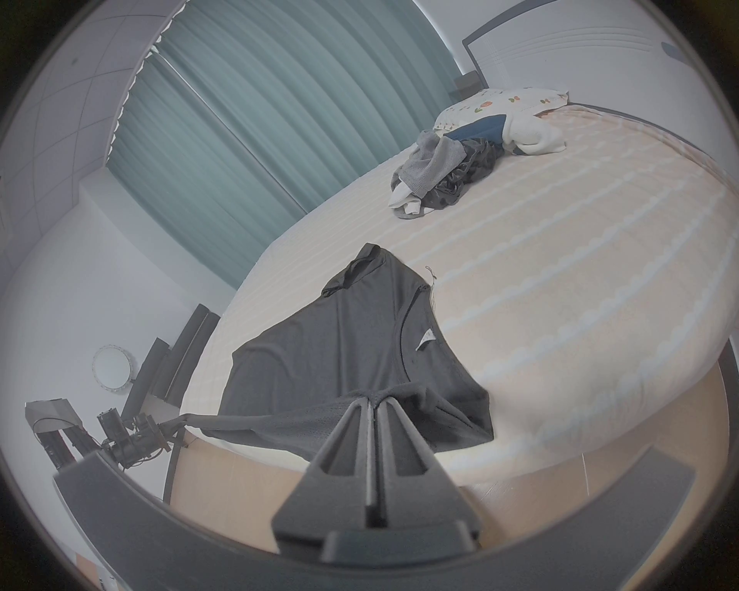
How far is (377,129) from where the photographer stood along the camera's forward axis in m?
1.224

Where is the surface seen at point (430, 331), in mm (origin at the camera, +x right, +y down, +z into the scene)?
(77, 45, 241)

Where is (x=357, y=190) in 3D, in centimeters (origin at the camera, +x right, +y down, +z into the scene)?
(-6.2, -55.6, 97.6)

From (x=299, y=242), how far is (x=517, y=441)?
1031 mm

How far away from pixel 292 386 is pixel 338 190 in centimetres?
163.0

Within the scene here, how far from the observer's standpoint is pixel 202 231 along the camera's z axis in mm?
1777

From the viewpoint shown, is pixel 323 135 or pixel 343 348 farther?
pixel 323 135

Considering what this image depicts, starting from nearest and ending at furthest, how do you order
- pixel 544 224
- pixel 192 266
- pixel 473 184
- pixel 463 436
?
1. pixel 463 436
2. pixel 544 224
3. pixel 473 184
4. pixel 192 266

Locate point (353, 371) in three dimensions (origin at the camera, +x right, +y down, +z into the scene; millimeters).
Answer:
(-23, 109, 277)

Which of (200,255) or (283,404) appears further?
(200,255)

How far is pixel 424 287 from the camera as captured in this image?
0.959 feet

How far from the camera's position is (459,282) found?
10.49 inches

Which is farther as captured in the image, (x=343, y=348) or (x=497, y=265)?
(x=343, y=348)

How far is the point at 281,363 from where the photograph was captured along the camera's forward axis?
39.5cm

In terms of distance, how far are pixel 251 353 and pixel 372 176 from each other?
3.404ft

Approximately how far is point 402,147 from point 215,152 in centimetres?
162.5

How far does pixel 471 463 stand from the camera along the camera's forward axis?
0.136 meters

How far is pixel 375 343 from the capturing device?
28.6 cm

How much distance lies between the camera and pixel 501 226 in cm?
27.8

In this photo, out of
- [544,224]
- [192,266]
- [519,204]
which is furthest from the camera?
[192,266]

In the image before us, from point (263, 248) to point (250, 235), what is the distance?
0.205m

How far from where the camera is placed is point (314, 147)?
1.313 m

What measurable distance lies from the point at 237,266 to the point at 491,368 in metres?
2.700
